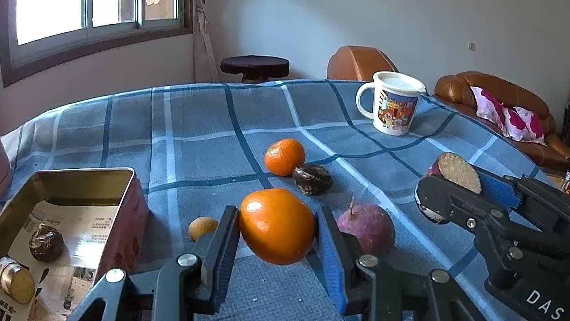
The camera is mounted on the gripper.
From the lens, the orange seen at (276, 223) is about 10 cm away.
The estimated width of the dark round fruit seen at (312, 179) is 4 cm.
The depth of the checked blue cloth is 33 cm.
